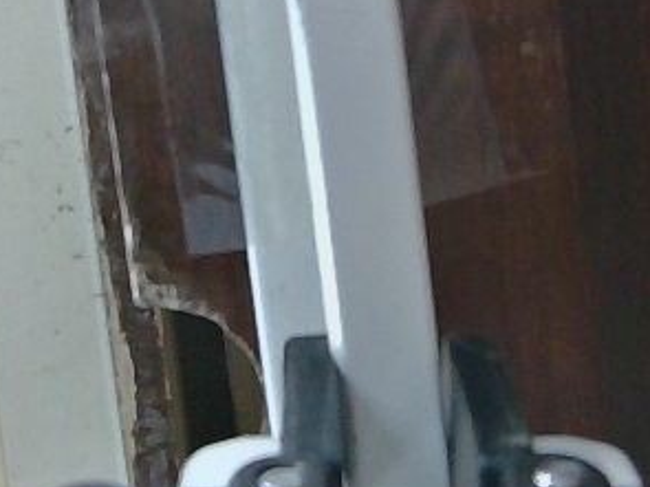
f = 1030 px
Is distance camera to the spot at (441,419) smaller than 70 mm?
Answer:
No
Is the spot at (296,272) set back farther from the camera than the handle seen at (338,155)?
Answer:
Yes
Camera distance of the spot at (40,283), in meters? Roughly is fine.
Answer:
0.25 m
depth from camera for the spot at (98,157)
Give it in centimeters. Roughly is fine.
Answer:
24 cm
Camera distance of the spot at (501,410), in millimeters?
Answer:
130 mm
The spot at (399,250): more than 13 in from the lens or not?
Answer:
No
